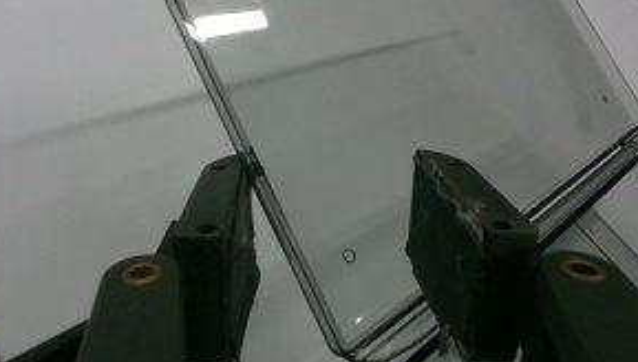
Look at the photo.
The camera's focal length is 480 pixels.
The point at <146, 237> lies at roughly 13.7cm from the camera.
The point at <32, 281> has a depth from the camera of 11.8cm.
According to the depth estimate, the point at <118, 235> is 13.4cm from the camera.
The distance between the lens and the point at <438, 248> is 8.7cm.
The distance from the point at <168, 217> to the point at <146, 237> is 0.9cm.
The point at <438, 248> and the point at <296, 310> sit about 6.8cm from each other.
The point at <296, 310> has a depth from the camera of 14.4cm.
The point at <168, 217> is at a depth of 14.4cm.
